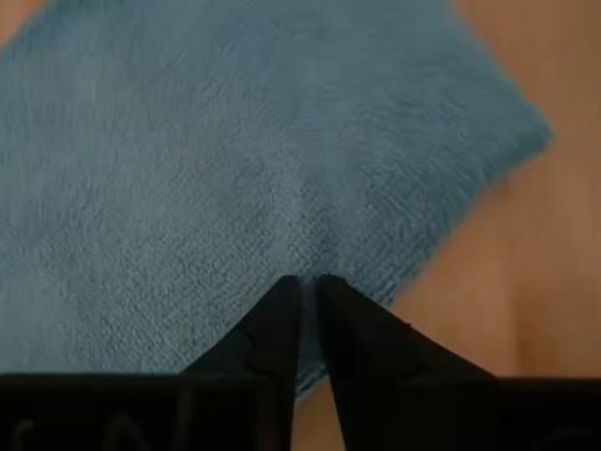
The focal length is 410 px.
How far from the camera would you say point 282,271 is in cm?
10.2

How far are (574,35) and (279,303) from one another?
105 mm

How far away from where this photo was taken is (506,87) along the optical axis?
105 millimetres

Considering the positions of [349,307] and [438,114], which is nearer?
[349,307]

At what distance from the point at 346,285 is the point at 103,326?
63mm

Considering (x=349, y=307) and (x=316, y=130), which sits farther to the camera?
(x=316, y=130)

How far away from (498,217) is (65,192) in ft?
0.376

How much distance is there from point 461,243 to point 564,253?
2.3cm

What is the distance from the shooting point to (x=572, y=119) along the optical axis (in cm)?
10.4

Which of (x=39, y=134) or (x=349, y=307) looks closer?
(x=349, y=307)

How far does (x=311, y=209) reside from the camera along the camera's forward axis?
104mm

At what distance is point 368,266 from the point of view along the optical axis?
100 millimetres

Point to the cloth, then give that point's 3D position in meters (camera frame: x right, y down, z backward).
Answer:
[189,188], at (-0.030, -0.010, -0.108)

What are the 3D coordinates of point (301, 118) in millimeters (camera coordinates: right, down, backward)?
(0, -29, -110)

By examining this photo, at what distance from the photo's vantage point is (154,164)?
110 millimetres

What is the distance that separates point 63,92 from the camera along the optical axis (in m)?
0.116

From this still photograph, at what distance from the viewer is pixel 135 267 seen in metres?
0.104

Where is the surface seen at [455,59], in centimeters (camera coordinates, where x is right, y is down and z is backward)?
(4.0, -4.4, -10.9)
